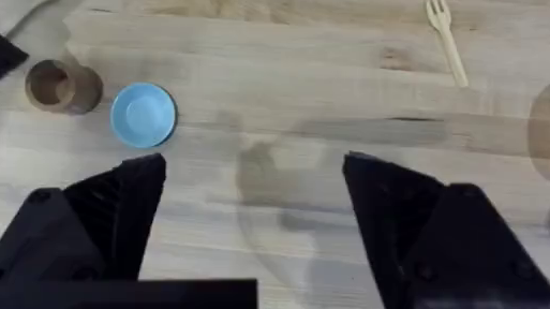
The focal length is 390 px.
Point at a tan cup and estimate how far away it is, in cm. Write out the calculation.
Position in the image: (64, 86)
Edges: (58, 112), (68, 65)
Apparent size = sqrt((68 - 58)**2 + (112 - 65)**2) = 48 px
Physical size ~ 5.3 cm
Distance = focal length * physical size / apparent size = 390 * 5.3 / 48 = 43.1 cm
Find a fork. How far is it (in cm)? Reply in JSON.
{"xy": [435, 5], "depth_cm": 47.4}
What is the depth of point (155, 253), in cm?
48.3
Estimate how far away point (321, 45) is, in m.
0.481
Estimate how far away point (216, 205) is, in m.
0.481
